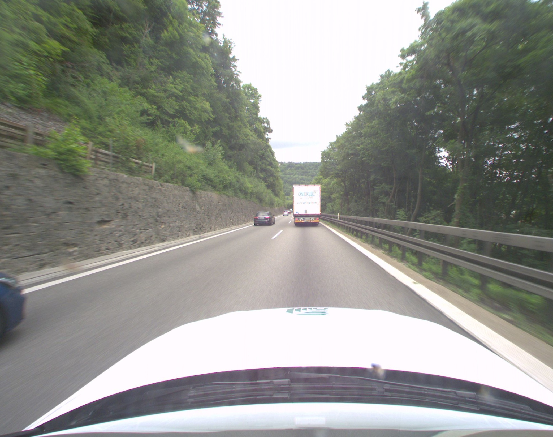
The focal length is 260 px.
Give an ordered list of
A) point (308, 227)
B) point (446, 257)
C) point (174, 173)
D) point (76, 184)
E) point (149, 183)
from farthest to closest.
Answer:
1. point (308, 227)
2. point (174, 173)
3. point (149, 183)
4. point (76, 184)
5. point (446, 257)

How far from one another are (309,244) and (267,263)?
172 inches

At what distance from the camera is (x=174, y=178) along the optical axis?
1656 centimetres

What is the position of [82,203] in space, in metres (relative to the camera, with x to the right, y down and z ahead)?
(-6.15, -0.49, 9.00)

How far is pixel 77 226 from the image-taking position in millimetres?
8606

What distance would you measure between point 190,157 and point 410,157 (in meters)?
17.3

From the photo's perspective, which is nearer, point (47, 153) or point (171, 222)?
point (47, 153)

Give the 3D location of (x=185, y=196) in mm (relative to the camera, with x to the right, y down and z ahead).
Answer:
(-5546, -1369, 16609)

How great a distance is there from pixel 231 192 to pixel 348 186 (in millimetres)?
22425

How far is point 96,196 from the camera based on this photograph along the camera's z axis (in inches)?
381

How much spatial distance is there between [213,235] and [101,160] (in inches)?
295

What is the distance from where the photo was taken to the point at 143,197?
1232cm

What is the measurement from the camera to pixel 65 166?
859 centimetres

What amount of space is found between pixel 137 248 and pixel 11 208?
13.8 ft

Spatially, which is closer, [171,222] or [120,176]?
[120,176]

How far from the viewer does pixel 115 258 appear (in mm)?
9221

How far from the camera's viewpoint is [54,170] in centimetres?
837

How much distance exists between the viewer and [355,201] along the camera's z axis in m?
37.9

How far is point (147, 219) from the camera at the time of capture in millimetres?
12160

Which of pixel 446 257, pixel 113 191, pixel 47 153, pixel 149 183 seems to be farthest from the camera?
pixel 149 183

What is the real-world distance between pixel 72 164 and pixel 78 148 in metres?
0.52

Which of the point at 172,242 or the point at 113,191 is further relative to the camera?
the point at 172,242

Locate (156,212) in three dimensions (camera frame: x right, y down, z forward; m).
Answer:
(-5.62, -0.29, 12.96)
